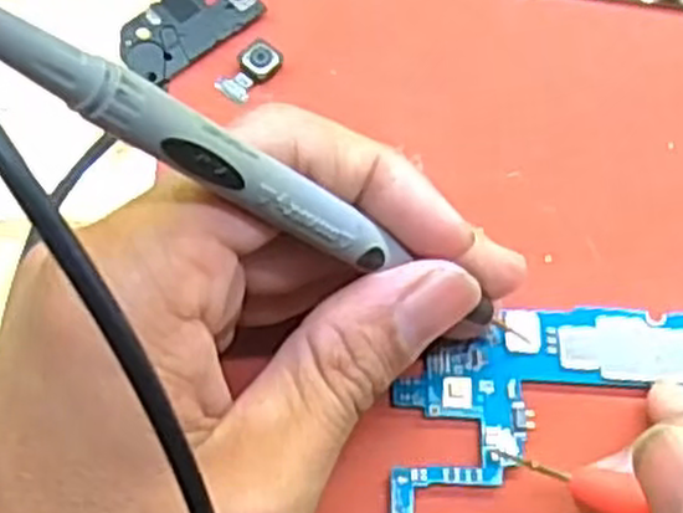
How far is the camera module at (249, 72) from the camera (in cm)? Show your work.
Edge pixels: (225, 96), (274, 47)
Actual size ~ 1.9 cm
Size in pixels = sqrt((274 - 225)**2 + (96 - 47)**2) = 69 px
Focal length ~ 960 px
Distance = focal length * actual size / size in pixels = 960 * 1.9 / 69 = 26.4 cm
